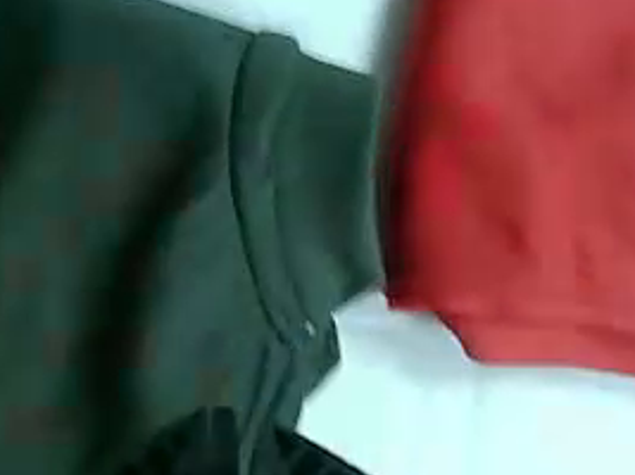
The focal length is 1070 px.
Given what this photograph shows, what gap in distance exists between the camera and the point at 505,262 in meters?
0.21

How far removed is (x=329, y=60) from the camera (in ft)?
0.74

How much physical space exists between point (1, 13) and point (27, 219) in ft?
0.13

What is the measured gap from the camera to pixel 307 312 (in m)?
0.21

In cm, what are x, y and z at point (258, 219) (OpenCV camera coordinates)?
(-1.1, -0.3, 20.5)

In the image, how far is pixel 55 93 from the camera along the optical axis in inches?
7.92

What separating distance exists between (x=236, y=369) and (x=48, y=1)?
0.08 m

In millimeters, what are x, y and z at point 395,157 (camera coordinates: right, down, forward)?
(16, -16, 220)

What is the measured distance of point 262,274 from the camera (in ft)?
0.68

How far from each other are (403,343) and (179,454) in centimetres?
10.6

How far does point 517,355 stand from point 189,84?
0.274 feet

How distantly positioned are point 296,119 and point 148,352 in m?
0.05

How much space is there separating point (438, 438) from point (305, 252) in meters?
0.05

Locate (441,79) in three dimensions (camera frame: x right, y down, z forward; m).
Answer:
(0.024, -0.031, 0.215)

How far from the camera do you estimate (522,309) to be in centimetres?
20.7

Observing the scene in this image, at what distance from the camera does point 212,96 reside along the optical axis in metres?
0.21

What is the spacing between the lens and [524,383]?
0.23m

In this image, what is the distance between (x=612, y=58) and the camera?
215mm
